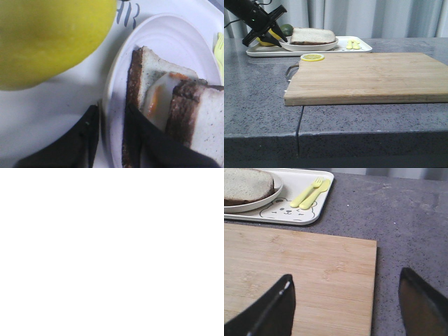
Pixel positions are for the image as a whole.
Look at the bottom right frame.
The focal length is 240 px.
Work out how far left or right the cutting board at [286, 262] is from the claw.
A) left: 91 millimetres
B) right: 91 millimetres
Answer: A) left: 91 millimetres
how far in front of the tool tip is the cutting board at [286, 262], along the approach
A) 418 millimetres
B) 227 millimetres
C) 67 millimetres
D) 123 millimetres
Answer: B) 227 millimetres
